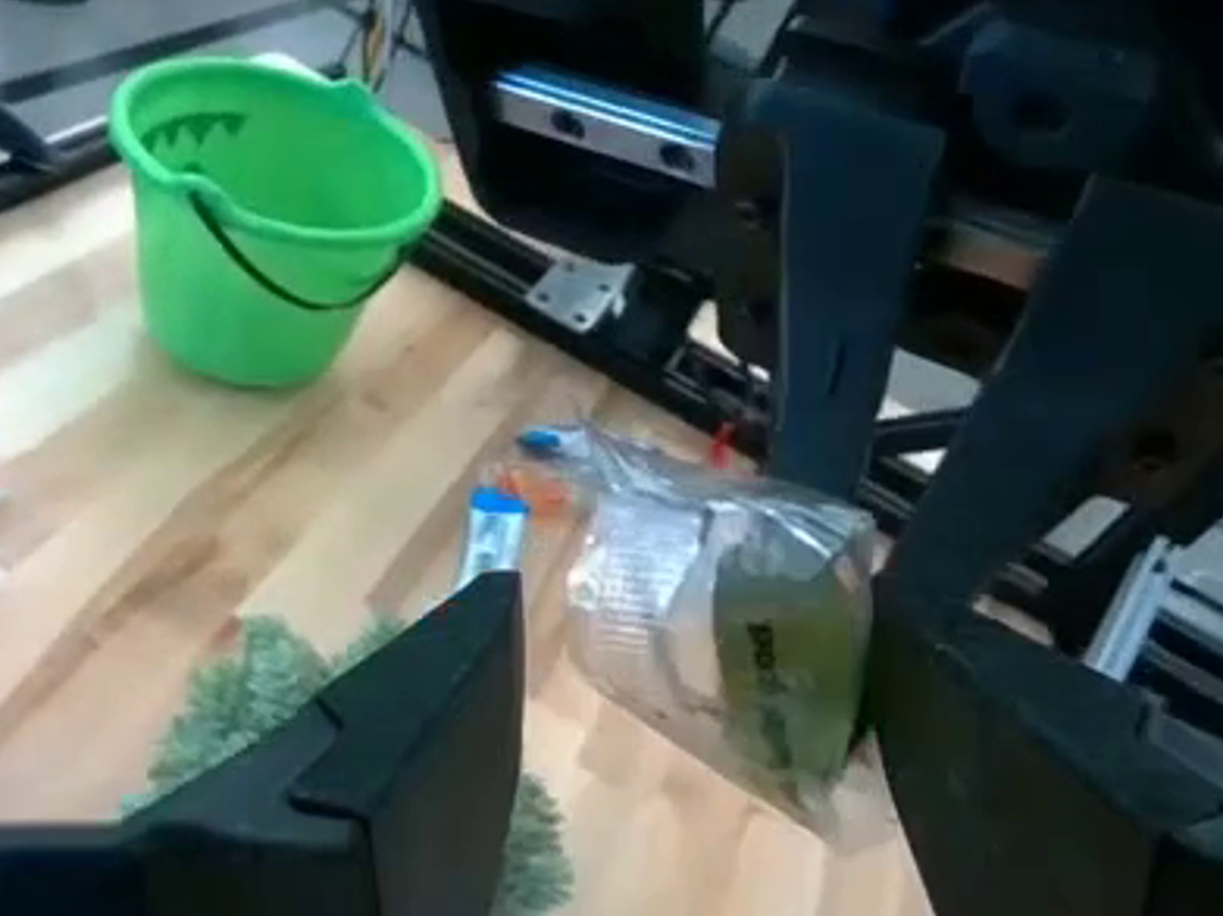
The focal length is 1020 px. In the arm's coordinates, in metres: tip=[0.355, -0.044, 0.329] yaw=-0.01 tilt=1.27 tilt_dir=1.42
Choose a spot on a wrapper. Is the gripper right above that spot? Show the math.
Wrapper: pixel (730, 614)
Going straight down, the gripper lands at: (700, 617)
Offset right in the picture ≈ 0.000 m
Offset up in the picture ≈ -0.005 m
Picture right, in the arm's axes = (cos(yaw), sin(yaw)) = (cos(-0.01), sin(-0.01)) = (1.000, -0.010)
Picture up, in the arm's axes = (-sin(yaw), cos(yaw)) = (0.010, 1.000)
Move = offset right × picture right + offset up × picture up = 0.000 × (1.000, -0.010) + (-0.005) × (0.010, 1.000) = (0.000, -0.005) m
New position = tip + move = (0.355, -0.044) + (0.000, -0.005) = (0.355, -0.049) m
Length of the move = √(0.000² + (-0.005)²) = 0.005 m
Lined up (within 0.02 m)? 0.005 < 0.02, so yes
